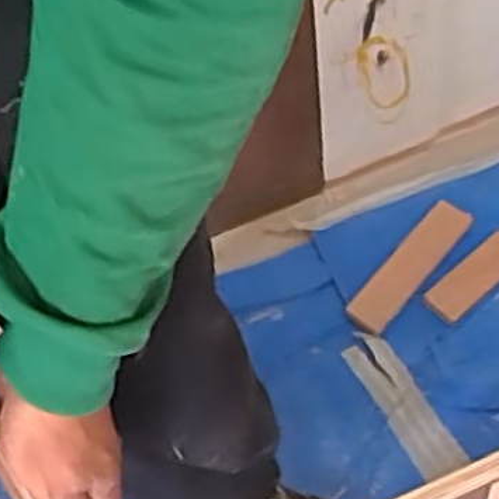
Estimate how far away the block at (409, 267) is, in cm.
122.5
